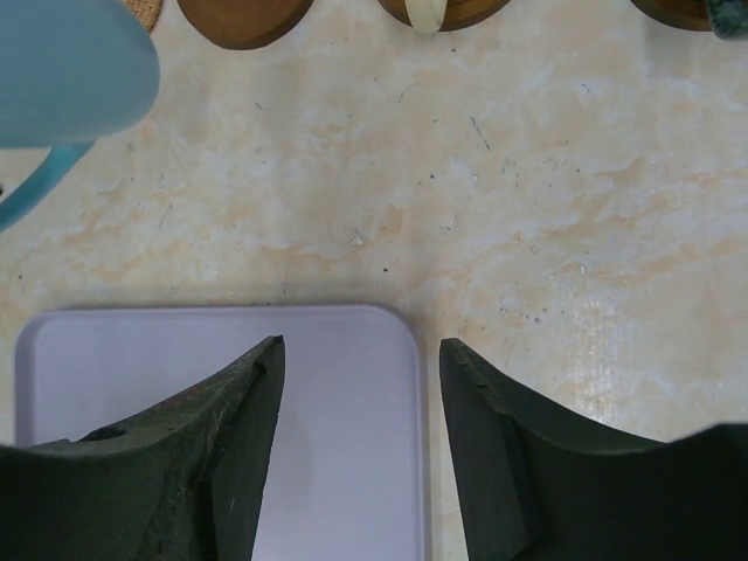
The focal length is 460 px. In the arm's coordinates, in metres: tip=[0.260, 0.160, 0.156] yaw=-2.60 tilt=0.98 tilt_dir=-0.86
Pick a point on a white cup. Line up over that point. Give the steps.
White cup: at (427, 22)
Spot straight below the gripper: (420, 334)
Error right in the picture ≈ 0.012 m
Error up in the picture ≈ 0.168 m
Picture right, in the arm's axes = (cos(yaw), sin(yaw)) = (cos(-2.60), sin(-2.60)) = (-0.857, -0.516)
Picture up, in the arm's axes = (-sin(yaw), cos(yaw)) = (0.516, -0.857)
Move = error right · picture right + error up · picture up = 0.012 · (-0.857, -0.516) + 0.168 · (0.516, -0.857) = (0.076, -0.150) m
New position = tip + move = (0.260, 0.160) + (0.076, -0.150) = (0.336, 0.010) m
Distance to move = √(0.076² + (-0.150)²) = 0.168 m
Already lined up (within 0.02 m)? 0.168 ≥ 0.02, so no
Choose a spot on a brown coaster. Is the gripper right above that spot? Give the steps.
Brown coaster: at (235, 23)
Spot straight below the gripper: (420, 334)
Error right in the picture ≈ -0.123 m
Error up in the picture ≈ 0.211 m
Picture right, in the arm's axes = (cos(yaw), sin(yaw)) = (cos(-2.60), sin(-2.60)) = (-0.857, -0.516)
Picture up, in the arm's axes = (-sin(yaw), cos(yaw)) = (0.516, -0.857)
Move = error right · picture right + error up · picture up = -0.123 · (-0.857, -0.516) + 0.211 · (0.516, -0.857) = (0.214, -0.117) m
New position = tip + move = (0.260, 0.160) + (0.214, -0.117) = (0.474, 0.043) m
Distance to move = √(0.214² + (-0.117)²) = 0.244 m
Lined up (within 0.02 m)? 0.244 ≥ 0.02, so no
